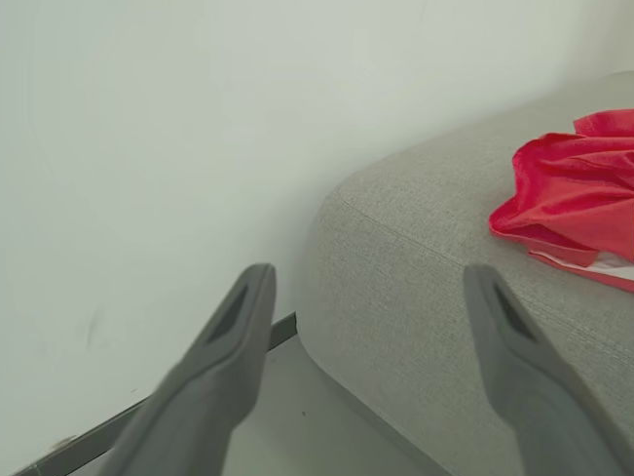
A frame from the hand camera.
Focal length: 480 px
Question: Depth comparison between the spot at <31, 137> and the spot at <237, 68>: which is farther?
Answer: the spot at <237, 68>

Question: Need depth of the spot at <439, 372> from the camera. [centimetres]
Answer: ~43.7 cm

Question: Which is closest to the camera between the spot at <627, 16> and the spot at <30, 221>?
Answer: the spot at <30, 221>

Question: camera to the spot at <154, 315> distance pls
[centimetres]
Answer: ~58.6 cm

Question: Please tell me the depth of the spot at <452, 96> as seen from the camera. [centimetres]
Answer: ~78.1 cm

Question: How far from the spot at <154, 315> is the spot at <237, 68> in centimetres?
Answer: ~29.7 cm

